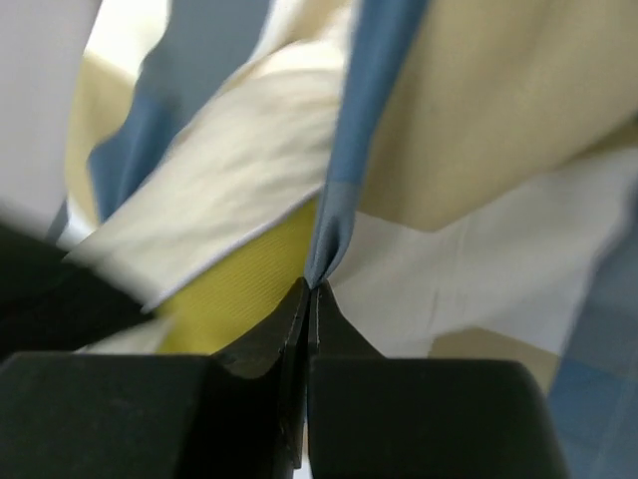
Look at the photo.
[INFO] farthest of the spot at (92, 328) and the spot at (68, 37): The spot at (68, 37).
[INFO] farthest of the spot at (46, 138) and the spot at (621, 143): The spot at (46, 138).
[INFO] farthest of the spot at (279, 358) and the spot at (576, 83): The spot at (576, 83).
